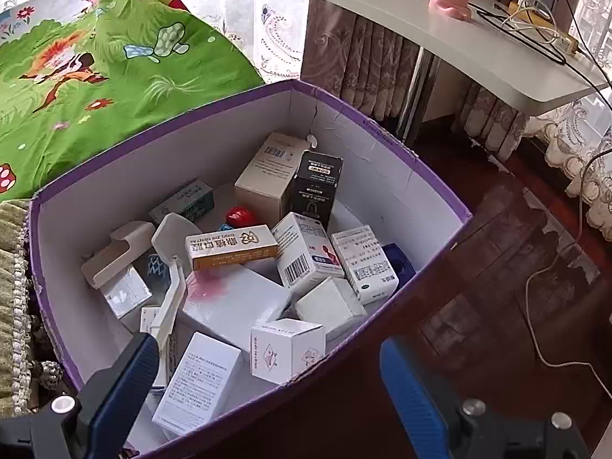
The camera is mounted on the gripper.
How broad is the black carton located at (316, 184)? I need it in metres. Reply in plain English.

Edge to edge, the black carton located at (316, 184) spans 0.041 m.

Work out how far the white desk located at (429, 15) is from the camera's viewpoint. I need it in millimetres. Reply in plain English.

The depth of the white desk located at (429, 15) is 309 mm.

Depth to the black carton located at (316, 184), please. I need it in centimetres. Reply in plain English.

From where the picture was taken, the black carton located at (316, 184) is about 29.3 cm away.

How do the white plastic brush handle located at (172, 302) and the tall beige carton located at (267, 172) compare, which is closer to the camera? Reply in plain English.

In this photo, of the white plastic brush handle located at (172, 302) and the tall beige carton located at (267, 172), the one closer to the camera is the white plastic brush handle.

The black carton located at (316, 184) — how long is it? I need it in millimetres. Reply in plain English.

In real life, the black carton located at (316, 184) is about 61 mm long.

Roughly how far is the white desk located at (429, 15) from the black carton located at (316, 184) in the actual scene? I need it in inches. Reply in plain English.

The 3D distance between the white desk located at (429, 15) and the black carton located at (316, 184) comes to 10.9 in.

